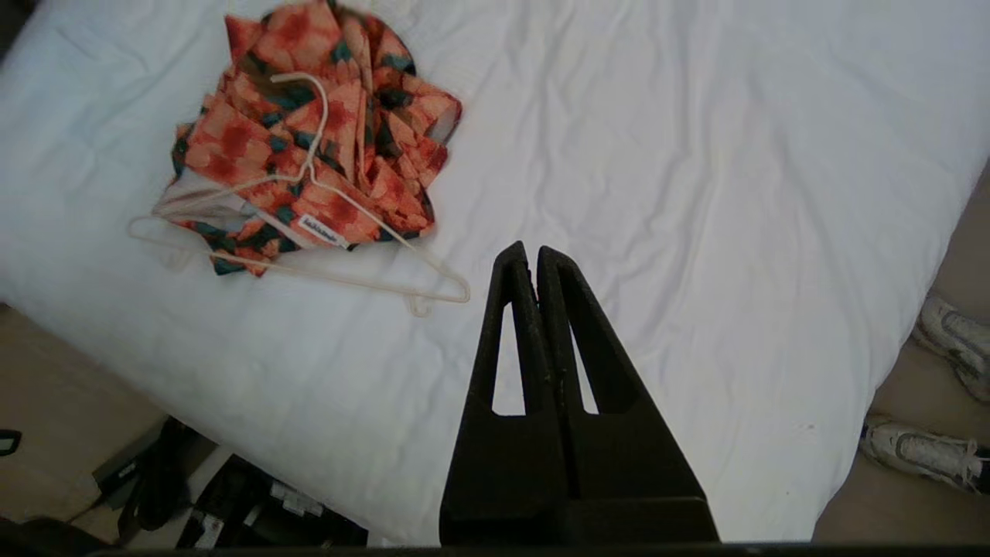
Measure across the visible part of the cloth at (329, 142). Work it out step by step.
Actual size ~ 28.3 cm
Edges: (203, 106), (436, 174)
Size in pixels = sqrt((436 - 203)**2 + (174 - 106)**2) = 243 px
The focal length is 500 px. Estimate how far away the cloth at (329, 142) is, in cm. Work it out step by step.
Distance from the camera = focal length * actual size / size in pixels = 500 * 28.3 / 243 = 58.2 cm
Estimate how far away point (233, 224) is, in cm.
58.2
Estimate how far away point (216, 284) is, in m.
0.611
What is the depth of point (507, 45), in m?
0.638
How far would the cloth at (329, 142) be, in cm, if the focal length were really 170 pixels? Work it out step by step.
Distance from the camera = focal length * actual size / size in pixels = 170 * 28.3 / 243 = 19.8 cm
